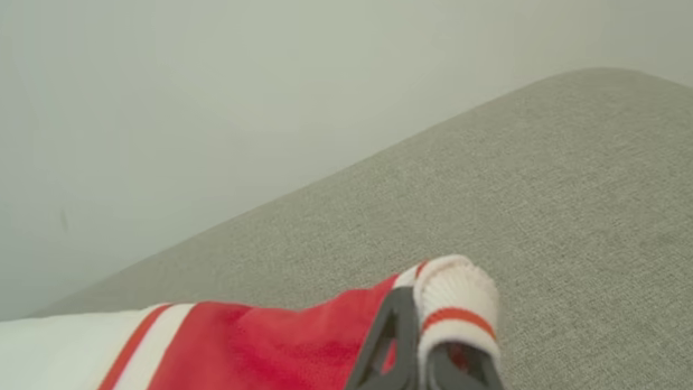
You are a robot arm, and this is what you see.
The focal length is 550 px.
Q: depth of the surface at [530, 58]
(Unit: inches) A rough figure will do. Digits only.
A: 24
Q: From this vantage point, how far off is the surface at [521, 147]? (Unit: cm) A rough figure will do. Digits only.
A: 35
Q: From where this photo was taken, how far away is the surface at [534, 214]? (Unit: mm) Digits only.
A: 280
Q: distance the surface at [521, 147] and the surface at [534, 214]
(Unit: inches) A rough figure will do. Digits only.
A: 3
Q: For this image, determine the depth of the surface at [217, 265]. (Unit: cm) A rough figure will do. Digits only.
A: 36
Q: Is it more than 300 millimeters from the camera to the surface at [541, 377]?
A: no
